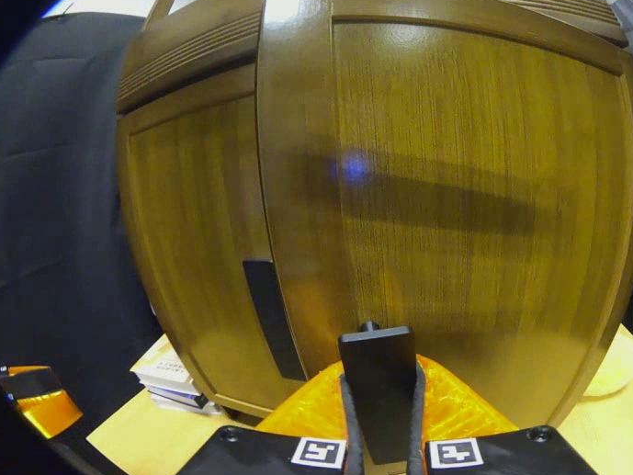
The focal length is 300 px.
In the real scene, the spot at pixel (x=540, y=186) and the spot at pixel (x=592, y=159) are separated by 5.3 cm, point to point.
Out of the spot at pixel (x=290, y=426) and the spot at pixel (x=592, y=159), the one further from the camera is the spot at pixel (x=592, y=159).
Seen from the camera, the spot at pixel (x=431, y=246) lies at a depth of 18.5 cm.
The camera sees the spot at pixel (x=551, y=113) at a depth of 12.9 cm.
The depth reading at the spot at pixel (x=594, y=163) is 13.2 cm.
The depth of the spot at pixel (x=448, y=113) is 15.0 cm.
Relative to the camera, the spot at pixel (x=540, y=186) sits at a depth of 15.1 cm.
